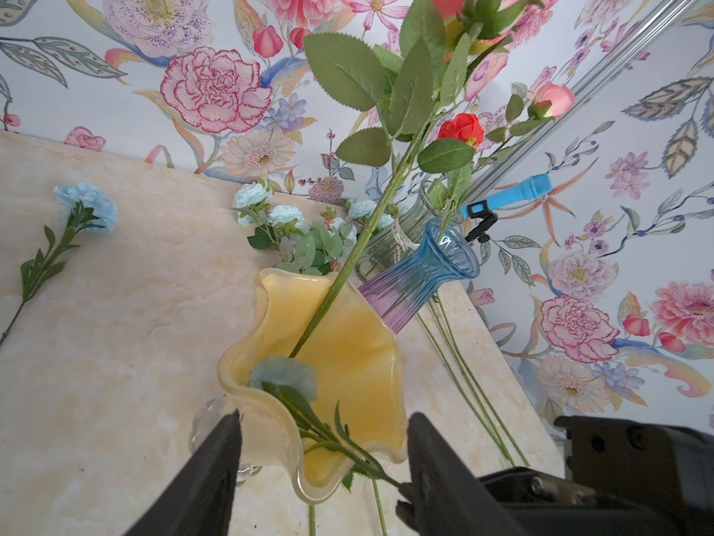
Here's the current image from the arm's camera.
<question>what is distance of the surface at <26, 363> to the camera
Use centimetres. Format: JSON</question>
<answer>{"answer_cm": 26.1}</answer>
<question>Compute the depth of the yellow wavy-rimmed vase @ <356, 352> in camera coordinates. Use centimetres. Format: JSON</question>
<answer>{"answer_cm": 25.3}</answer>
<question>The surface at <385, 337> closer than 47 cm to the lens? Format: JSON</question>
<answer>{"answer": true}</answer>
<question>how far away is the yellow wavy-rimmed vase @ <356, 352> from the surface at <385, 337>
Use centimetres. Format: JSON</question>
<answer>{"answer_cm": 2.7}</answer>
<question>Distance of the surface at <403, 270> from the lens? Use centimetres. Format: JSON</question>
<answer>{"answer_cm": 47.8}</answer>
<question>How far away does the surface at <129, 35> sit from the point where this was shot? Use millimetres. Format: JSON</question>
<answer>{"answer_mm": 343}</answer>
